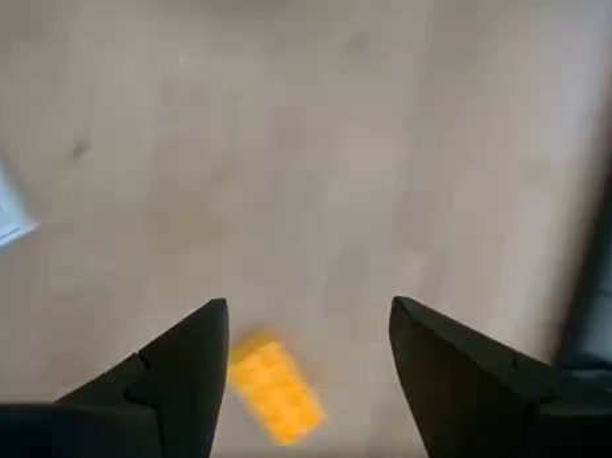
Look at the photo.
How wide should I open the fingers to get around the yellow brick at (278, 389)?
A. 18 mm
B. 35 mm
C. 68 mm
B. 35 mm

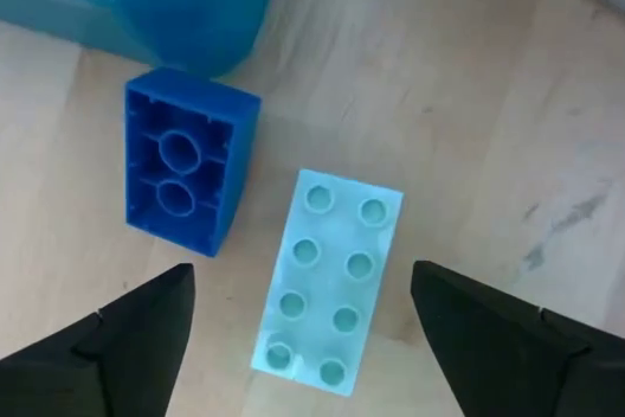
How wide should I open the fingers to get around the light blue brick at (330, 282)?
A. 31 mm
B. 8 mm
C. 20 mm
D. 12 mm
A. 31 mm

